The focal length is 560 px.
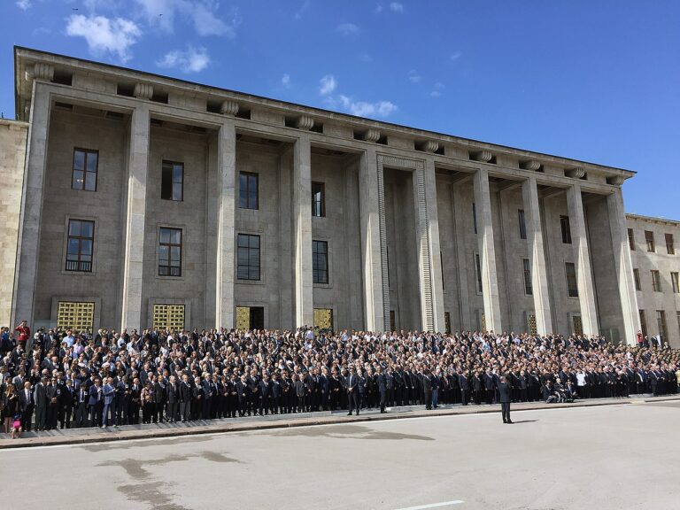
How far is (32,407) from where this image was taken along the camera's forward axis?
1397 cm

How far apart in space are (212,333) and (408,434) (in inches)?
409

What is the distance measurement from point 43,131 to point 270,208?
1192 cm

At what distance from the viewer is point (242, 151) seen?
102ft

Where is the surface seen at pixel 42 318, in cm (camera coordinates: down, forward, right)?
(280, 2458, -1319)

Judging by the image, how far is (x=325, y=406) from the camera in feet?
61.9

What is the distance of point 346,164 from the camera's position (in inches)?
1337

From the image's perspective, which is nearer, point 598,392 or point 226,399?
point 226,399

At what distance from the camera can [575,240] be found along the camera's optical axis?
1502 inches

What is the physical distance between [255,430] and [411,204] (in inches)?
865

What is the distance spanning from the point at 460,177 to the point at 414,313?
1038cm

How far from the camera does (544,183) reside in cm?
3819

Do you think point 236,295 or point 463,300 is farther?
point 463,300

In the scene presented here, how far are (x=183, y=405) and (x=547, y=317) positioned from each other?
25.9 m

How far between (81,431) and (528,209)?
30.4 metres

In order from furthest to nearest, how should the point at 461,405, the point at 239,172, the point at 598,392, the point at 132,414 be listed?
the point at 239,172
the point at 598,392
the point at 461,405
the point at 132,414

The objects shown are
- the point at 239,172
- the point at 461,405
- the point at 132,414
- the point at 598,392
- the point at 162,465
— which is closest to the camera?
the point at 162,465

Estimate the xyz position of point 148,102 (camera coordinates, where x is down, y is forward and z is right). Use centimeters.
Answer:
(-718, 2609, -901)

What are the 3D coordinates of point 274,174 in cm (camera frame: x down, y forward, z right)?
(-461, 3192, -374)

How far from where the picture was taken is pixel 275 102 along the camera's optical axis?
28.8 m

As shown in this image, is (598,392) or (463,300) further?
(463,300)

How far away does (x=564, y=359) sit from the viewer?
83.3 feet

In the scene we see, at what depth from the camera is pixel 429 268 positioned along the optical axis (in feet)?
105
